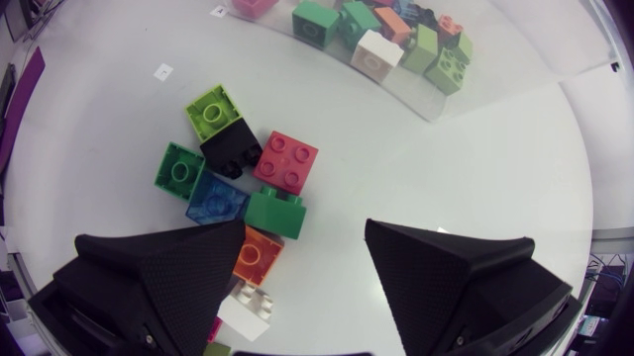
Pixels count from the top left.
distance camera the dark green brick seen at 275,214
(in cm) Number only. -> 12.0
Which one is more in the foreground, the black brick seen at 230,148 or the spot at 337,61? -> black brick seen at 230,148
Range to the red brick seen at 287,161 (cm)? Number only. -> 13.6
